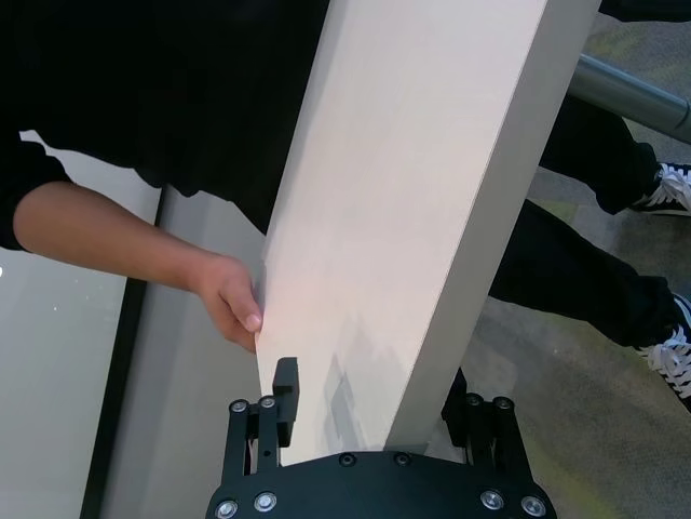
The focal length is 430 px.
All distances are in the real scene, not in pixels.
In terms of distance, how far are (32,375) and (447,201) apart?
143.1 cm

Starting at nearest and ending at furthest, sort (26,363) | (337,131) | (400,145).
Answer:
(400,145), (337,131), (26,363)

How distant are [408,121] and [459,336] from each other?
0.287 feet

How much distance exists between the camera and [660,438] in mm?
780

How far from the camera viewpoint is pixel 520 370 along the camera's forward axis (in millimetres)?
1135

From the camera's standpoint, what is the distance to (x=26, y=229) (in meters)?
0.429

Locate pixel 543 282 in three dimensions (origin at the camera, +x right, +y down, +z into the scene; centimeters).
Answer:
(32.5, 3.0, 67.6)

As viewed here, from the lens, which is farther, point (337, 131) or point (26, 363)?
point (26, 363)

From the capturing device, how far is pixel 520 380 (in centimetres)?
112.7

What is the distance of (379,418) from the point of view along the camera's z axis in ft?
0.439

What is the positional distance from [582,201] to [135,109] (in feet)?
3.344

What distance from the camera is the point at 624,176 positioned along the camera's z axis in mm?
758

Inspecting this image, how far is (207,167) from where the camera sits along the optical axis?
530 millimetres

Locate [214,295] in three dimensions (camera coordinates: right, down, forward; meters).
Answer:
(-0.122, 0.031, 0.409)

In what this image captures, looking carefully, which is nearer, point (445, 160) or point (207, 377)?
point (445, 160)

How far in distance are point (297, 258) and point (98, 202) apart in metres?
0.270

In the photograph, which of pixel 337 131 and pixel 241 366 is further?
pixel 241 366

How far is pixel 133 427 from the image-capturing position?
1.315 meters

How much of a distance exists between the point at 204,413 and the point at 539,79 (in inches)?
57.60

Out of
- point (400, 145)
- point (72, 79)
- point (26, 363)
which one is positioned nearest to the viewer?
point (400, 145)

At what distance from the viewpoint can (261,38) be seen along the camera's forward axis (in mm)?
460

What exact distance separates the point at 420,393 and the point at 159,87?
0.454m

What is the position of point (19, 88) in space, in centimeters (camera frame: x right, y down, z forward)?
(-32.0, -17.5, 41.9)
